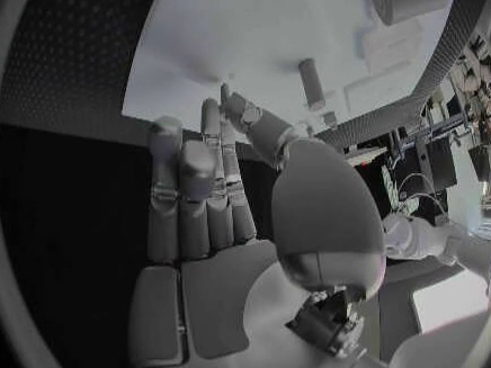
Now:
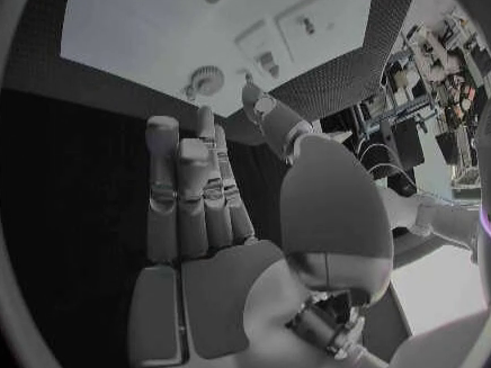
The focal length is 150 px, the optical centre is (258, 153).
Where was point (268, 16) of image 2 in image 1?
[339, 86]
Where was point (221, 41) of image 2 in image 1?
[293, 105]
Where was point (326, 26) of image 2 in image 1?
[384, 87]
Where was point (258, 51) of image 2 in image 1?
[323, 110]
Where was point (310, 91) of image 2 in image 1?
[356, 127]
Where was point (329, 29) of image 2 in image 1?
[386, 89]
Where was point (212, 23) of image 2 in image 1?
[289, 94]
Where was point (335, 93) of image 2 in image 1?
[378, 126]
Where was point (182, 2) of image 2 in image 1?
[267, 80]
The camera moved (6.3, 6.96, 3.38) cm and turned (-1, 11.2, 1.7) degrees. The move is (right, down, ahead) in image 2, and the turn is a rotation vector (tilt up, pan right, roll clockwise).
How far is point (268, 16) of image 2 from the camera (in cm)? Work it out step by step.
Same point in image 1: (339, 86)
Lens distortion: too large to triangulate
Depth ≈ 17.7 cm
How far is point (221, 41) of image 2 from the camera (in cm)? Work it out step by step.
Same point in image 1: (293, 105)
Lens distortion: too large to triangulate
Depth ≈ 19.5 cm
